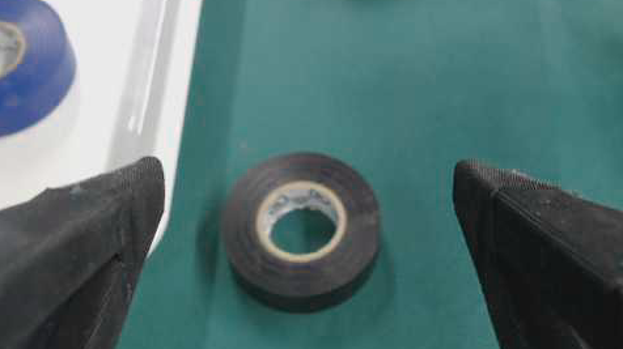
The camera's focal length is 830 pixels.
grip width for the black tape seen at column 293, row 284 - 0.065 m
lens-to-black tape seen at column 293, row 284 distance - 0.331 m
